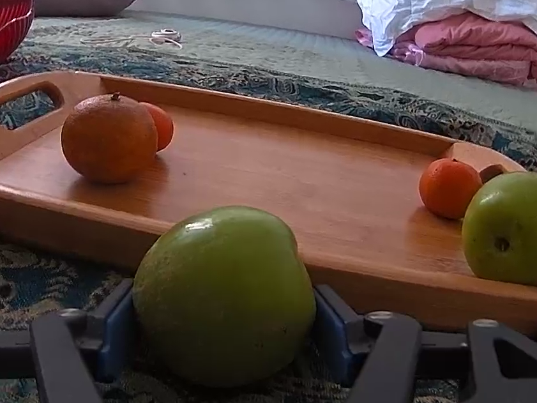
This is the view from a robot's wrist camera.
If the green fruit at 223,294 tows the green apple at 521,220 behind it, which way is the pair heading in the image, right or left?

left

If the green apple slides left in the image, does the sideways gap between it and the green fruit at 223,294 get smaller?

yes

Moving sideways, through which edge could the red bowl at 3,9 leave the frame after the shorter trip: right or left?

left

